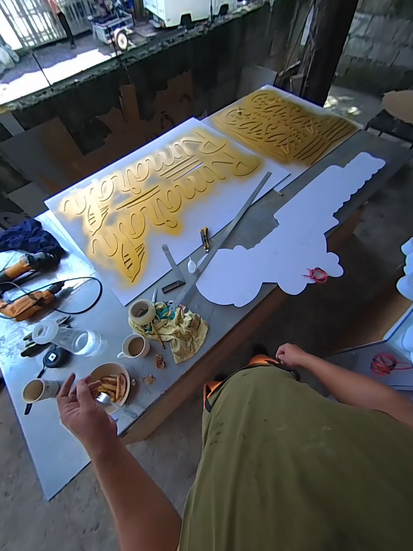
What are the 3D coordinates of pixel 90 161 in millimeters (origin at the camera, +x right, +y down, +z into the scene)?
(-1021, -1004, 1742)

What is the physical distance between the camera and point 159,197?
1.175 metres

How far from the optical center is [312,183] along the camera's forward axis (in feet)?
3.792

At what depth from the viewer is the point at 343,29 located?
168.2cm

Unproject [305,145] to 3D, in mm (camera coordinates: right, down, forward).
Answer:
(648, -852, 1301)

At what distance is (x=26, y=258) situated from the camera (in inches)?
36.46

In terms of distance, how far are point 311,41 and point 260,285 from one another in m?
2.417

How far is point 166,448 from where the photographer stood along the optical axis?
128.8 cm

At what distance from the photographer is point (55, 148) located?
1.525 m

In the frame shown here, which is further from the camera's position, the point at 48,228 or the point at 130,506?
the point at 48,228

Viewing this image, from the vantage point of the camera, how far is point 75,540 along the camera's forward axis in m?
1.098

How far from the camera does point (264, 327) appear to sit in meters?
1.513

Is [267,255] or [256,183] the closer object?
[267,255]

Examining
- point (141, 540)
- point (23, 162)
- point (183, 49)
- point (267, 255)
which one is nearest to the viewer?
point (141, 540)

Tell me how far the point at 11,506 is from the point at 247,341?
5.659 feet

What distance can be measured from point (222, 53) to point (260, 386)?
2826mm

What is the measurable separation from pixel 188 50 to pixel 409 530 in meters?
2.683

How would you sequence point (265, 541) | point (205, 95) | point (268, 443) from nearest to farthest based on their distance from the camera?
point (265, 541), point (268, 443), point (205, 95)

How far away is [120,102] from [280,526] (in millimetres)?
2365

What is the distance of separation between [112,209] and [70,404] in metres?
1.025

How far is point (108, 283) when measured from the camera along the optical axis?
96.0cm

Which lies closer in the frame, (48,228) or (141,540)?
(141,540)

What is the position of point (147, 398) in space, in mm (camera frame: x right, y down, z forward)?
(-223, 461, 744)
